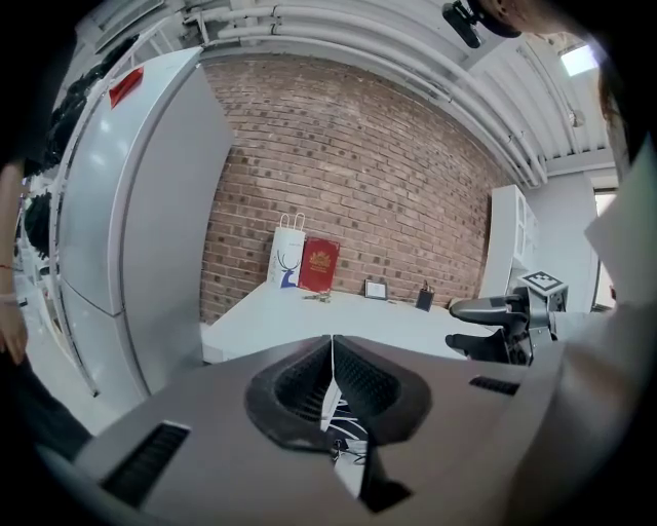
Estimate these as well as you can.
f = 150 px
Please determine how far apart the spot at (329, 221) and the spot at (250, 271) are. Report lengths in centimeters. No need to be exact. 52
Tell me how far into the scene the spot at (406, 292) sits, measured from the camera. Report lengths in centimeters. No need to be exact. 97
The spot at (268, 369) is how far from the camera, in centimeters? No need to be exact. 6
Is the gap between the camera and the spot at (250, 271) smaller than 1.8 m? yes
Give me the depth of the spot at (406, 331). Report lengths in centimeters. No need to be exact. 51
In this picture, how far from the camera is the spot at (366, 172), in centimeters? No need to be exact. 85
